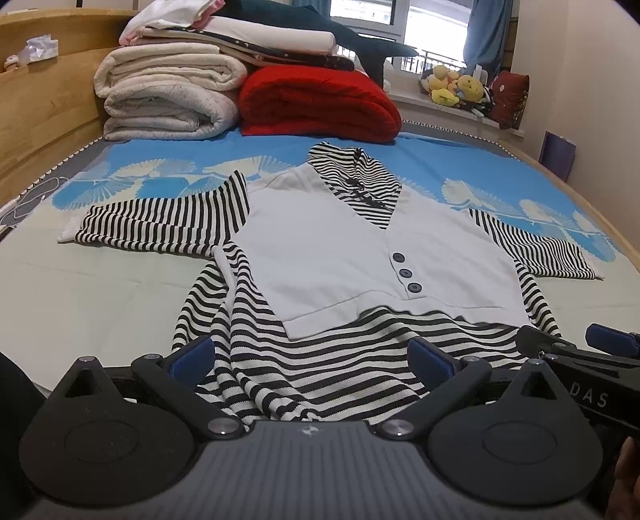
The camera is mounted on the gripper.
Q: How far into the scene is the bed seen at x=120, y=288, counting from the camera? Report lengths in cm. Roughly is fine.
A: 37
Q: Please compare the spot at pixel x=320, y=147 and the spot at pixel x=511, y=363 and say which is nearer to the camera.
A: spot at pixel x=511, y=363
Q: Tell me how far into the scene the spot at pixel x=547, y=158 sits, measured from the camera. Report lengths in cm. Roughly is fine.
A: 119
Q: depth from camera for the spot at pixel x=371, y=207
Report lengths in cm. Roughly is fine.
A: 59
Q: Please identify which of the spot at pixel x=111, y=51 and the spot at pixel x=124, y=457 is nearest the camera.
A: spot at pixel x=124, y=457
